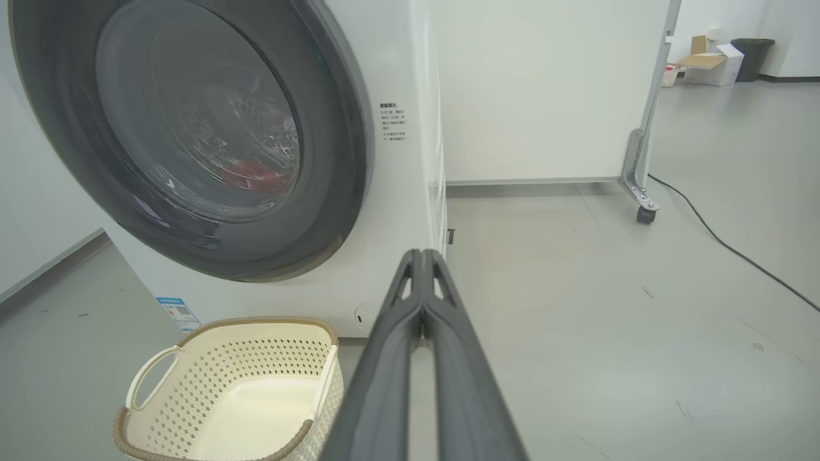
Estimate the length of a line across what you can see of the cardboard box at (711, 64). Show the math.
Physical size ≈ 31.9 cm
Opposite edges: (688, 56), (737, 73)
Apparent size = √((737 - 688)² + (73 - 56)²) = 52 px
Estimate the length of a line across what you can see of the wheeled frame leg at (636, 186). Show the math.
Physical size ≈ 23.3 cm
Opposite edges: (628, 142), (644, 223)
Apparent size = √((644 - 628)² + (223 - 142)²) = 83 px
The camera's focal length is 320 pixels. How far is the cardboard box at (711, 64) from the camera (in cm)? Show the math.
Depth = focal length × physical size / apparent size = 320 × 31.9 / 52 = 196.3 cm
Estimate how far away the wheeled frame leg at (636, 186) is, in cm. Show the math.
Depth = focal length × physical size / apparent size = 320 × 23.3 / 83 = 89.8 cm
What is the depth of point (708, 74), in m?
1.95
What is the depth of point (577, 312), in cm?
63.5
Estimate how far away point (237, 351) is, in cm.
53.7
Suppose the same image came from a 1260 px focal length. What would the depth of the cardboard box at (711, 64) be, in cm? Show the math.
Depth = focal length × physical size / apparent size = 1260 × 31.9 / 52 = 773.0 cm
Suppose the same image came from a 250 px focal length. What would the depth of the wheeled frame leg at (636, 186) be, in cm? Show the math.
Depth = focal length × physical size / apparent size = 250 × 23.3 / 83 = 70.2 cm
